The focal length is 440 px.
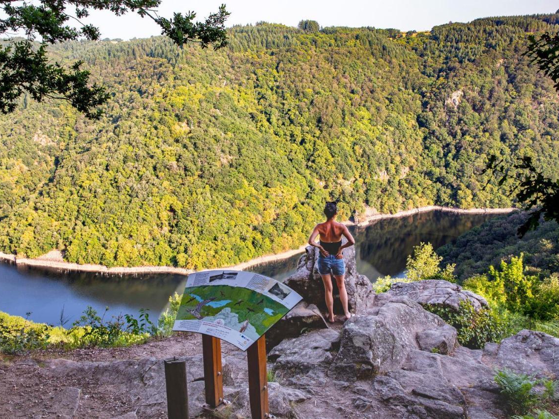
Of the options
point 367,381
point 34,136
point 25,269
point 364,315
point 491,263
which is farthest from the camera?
point 34,136

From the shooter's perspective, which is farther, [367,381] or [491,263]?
[491,263]

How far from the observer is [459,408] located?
3.96m

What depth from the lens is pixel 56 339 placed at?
22.7 ft

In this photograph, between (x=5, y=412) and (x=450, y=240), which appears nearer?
(x=5, y=412)

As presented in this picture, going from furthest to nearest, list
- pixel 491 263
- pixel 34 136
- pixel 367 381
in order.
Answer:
pixel 34 136
pixel 491 263
pixel 367 381

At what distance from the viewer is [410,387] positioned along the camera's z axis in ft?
14.5

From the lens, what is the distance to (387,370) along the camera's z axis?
4.86 m

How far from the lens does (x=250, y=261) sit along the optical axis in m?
53.6

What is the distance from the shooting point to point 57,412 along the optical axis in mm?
3775

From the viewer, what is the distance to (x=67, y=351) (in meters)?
5.87

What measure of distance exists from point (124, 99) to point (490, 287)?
73.9m

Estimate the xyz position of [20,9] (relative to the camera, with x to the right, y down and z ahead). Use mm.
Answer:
(-3089, -2390, 5163)

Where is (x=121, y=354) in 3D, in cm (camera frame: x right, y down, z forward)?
(-216, 199, 595)

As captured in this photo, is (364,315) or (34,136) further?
(34,136)

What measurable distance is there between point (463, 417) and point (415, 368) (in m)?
1.13

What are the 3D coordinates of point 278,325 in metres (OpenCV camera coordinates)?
(-0.02, 1.63, 6.16)

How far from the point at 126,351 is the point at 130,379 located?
5.69 feet

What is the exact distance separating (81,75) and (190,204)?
55409mm

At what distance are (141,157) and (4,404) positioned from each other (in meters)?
60.8

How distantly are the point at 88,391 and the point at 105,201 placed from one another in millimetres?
56162

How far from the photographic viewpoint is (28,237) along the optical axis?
50.7 m

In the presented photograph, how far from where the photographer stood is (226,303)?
3.39 metres
